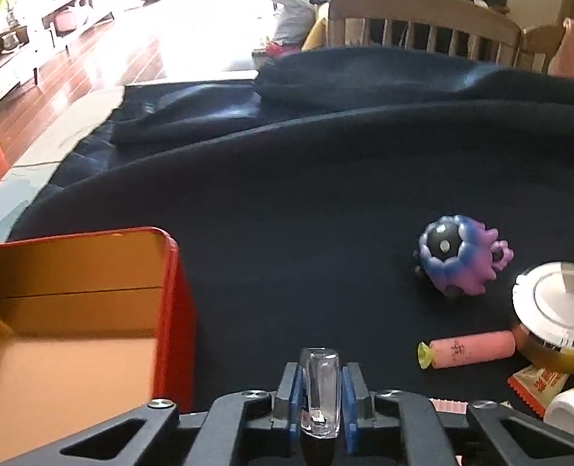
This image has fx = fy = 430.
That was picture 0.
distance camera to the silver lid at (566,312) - 20.7 centimetres.
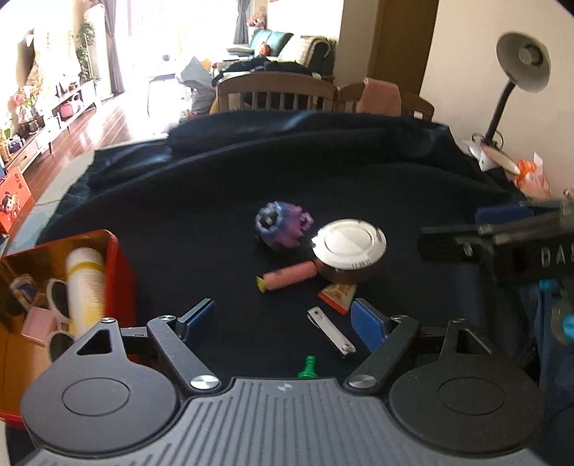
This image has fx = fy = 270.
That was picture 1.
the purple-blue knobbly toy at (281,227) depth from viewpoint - 27.0 centimetres.
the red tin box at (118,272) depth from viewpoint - 21.2 centimetres.
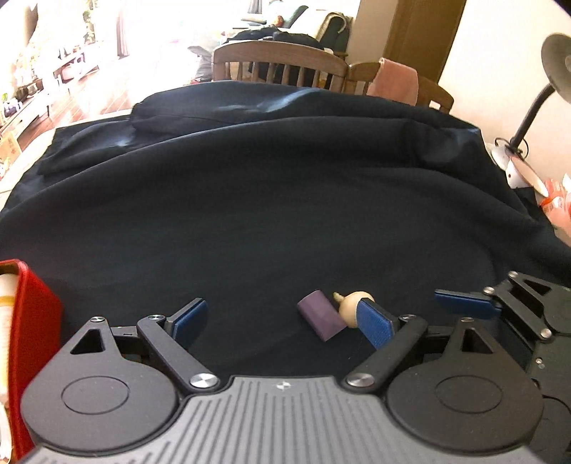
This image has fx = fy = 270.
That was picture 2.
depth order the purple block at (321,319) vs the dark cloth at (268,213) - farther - The dark cloth.
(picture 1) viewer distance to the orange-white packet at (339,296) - 25.3 centimetres.
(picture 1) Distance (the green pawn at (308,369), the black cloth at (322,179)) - 27.9 centimetres.
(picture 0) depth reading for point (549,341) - 19.8 centimetres.
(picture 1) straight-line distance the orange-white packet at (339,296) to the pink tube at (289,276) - 5.3 centimetres.
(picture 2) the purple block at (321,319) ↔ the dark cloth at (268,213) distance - 11.9 centimetres.
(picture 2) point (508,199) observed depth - 28.2 centimetres.
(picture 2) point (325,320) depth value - 19.3 centimetres.
